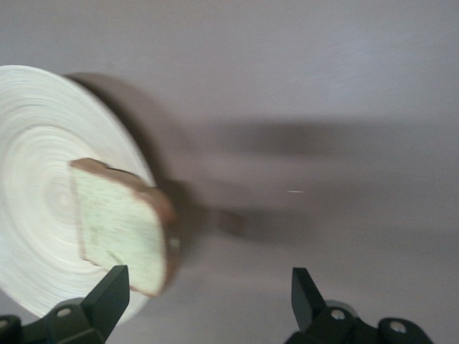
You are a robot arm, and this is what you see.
The off-center distance of the bread at pixel column 126, row 214 from the gripper centerline is 80 millimetres to the left.
To point right at the plate at pixel column 54, row 125, I need to shift 179 millimetres to the left and 96 millimetres up.
The bread at pixel column 126, row 214 lies ahead of the gripper tips, along the gripper axis, by 80 millimetres.
In the wrist view, the vertical jog that puts the tool tip in line with the bread at pixel column 126, row 214 is 15 millimetres up.
Along the camera's viewing axis, the plate at pixel column 54, row 125 is 298 millimetres out.
